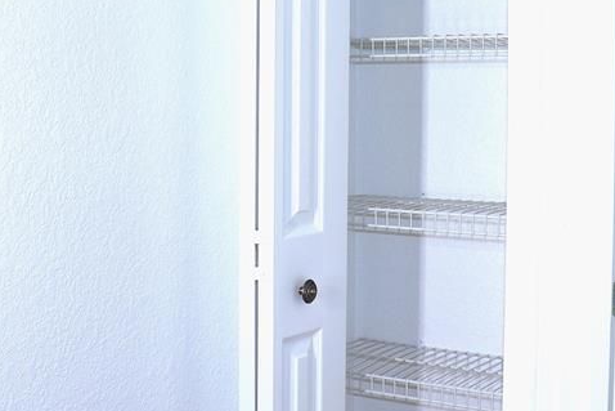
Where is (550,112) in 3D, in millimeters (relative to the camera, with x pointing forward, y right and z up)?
(1638, 389, 149)

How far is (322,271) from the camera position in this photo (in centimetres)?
214

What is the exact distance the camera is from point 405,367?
8.00ft

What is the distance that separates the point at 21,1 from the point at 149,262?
54cm

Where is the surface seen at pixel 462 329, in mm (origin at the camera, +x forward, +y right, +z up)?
(2506, 377, -300)

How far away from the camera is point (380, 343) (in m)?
2.59

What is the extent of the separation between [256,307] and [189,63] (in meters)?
0.49

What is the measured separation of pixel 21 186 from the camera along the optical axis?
63.8 inches

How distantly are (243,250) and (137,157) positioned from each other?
12.2 inches

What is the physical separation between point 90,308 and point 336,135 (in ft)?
2.19

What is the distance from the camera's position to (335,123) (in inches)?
84.4

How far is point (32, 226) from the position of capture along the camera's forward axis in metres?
1.65

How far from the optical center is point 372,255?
258 centimetres

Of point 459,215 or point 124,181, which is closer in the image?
point 124,181

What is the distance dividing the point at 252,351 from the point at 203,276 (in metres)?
0.18

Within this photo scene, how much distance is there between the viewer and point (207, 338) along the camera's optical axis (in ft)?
6.69

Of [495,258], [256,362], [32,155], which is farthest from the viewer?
[495,258]

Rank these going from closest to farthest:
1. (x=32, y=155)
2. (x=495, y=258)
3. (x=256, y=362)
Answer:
1. (x=32, y=155)
2. (x=256, y=362)
3. (x=495, y=258)

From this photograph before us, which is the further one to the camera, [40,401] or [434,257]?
[434,257]

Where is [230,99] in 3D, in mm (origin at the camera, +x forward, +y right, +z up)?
(2057, -156, 215)

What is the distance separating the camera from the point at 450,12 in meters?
2.46

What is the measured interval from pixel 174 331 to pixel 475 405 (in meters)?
0.82

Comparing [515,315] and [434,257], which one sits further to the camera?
[434,257]
